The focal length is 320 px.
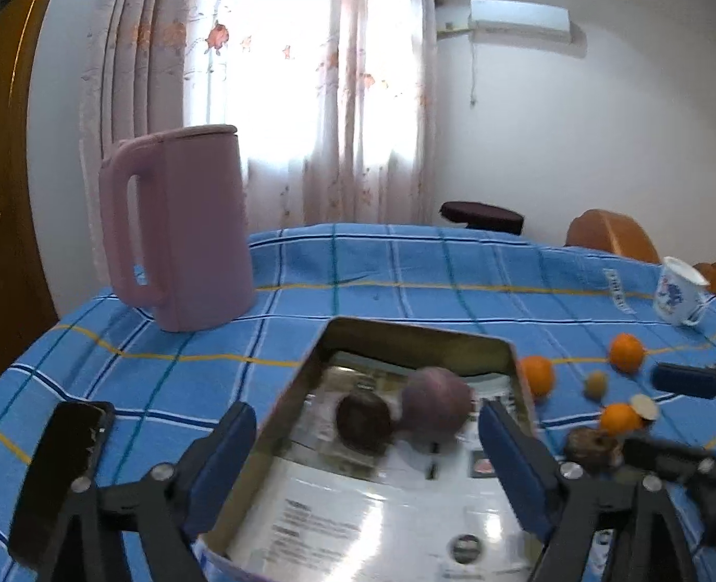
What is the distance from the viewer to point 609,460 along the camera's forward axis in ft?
0.469

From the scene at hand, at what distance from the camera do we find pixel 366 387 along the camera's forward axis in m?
0.242

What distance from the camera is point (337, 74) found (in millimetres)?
1176

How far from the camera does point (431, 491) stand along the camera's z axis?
0.517ft

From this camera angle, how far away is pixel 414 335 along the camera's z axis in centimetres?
24.6

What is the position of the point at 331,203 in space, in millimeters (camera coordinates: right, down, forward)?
(-124, -405, 1425)

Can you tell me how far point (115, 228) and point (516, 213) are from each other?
2376 mm

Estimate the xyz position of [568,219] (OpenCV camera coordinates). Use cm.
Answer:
(165.5, -60.8, 208.1)

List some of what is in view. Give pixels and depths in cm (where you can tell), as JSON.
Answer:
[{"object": "black phone", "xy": [61, 475]}, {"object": "tall pink jug", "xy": [186, 230], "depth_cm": 28.1}, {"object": "white cup", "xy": [679, 298]}, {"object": "metal tray", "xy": [416, 337], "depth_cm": 24.6}]

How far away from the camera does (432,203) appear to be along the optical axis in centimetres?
255.6

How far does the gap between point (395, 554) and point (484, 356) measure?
164 mm

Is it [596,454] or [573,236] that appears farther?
[573,236]

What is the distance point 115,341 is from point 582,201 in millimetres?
2749

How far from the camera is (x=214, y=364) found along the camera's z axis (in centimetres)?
25.9

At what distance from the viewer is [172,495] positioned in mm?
59

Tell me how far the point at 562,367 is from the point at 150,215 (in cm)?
43.6

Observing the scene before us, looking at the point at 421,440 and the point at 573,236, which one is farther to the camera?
the point at 573,236

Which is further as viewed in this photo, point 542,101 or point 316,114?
point 542,101
